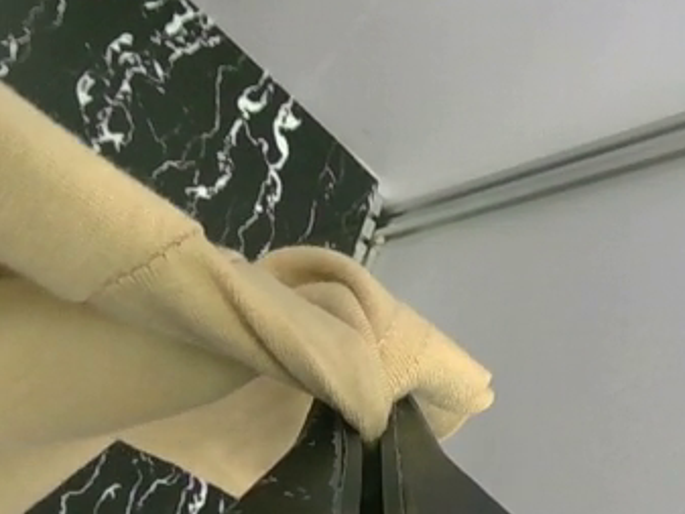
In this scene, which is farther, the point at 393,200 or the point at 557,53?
the point at 393,200

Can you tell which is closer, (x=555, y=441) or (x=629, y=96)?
(x=555, y=441)

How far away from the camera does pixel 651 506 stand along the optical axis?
1.549ft

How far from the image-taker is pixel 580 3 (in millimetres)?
566

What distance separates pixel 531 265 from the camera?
66.8 centimetres

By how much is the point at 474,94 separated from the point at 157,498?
1.337ft

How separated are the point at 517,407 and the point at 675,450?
5.24 inches

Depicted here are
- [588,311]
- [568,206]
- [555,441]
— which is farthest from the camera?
[568,206]

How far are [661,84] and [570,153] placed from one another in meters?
0.105

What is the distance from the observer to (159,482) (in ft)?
1.882

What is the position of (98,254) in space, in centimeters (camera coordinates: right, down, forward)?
(-4.1, 0.0, 13.5)

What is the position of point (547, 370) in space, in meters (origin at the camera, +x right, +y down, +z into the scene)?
(0.155, 0.086, 0.592)

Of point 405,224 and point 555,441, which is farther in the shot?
point 405,224

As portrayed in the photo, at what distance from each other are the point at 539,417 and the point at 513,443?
27 millimetres

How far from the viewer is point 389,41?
654 millimetres

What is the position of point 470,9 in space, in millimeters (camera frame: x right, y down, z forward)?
(97, -187, 602)

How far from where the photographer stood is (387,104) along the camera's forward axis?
715 millimetres

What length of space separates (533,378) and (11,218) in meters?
0.512

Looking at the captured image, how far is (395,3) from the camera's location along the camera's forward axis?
2.030 ft

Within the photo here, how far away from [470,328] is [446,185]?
16.7cm

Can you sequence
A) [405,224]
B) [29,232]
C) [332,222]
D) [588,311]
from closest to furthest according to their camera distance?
[29,232]
[588,311]
[332,222]
[405,224]

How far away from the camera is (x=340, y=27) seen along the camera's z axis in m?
0.658

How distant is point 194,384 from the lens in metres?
0.137
